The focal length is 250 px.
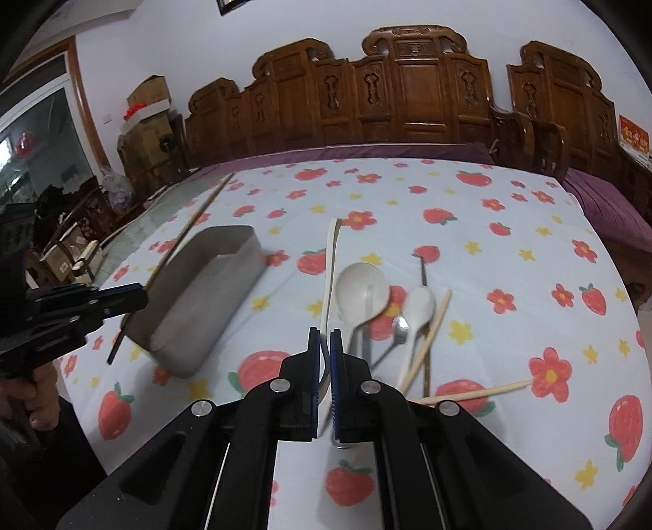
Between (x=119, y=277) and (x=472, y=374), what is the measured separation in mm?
674

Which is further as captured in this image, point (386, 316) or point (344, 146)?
point (344, 146)

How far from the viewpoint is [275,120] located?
4.183ft

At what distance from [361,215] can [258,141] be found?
133.9 cm

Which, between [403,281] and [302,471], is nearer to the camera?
[302,471]

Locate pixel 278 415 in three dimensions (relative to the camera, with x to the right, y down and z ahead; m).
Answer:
(-0.015, 0.045, 0.070)

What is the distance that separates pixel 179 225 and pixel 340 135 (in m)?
0.975

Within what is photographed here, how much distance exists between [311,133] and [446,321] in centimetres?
131.7

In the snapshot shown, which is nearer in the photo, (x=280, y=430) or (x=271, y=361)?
(x=280, y=430)

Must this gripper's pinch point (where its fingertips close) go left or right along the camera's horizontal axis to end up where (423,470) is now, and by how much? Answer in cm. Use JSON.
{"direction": "right", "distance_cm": 2.3}

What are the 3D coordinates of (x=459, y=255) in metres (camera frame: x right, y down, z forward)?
(0.167, -0.024, 0.280)

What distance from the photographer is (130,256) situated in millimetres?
514

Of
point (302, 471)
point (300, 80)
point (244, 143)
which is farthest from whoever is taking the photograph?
point (244, 143)

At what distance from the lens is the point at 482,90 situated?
0.741 meters

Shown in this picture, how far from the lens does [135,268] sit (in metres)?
0.453

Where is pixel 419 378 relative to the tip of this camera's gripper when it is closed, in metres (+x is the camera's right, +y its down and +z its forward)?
(0.078, 0.050, 0.057)

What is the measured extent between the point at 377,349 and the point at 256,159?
1407 millimetres

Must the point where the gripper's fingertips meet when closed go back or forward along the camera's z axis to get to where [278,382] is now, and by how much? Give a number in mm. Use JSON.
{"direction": "back", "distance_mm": 49}

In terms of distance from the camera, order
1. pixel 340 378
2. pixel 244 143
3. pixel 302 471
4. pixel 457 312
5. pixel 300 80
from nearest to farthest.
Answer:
pixel 340 378 < pixel 302 471 < pixel 457 312 < pixel 300 80 < pixel 244 143

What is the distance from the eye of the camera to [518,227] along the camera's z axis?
294 millimetres

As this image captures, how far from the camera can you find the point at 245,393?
0.681ft

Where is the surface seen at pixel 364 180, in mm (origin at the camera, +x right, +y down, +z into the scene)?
(84, -197, 493)

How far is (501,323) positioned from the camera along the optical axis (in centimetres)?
19.9

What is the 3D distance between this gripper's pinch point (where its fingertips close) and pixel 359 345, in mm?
104

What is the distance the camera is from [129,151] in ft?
4.588

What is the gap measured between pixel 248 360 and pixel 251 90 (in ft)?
5.385

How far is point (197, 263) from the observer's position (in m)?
0.358
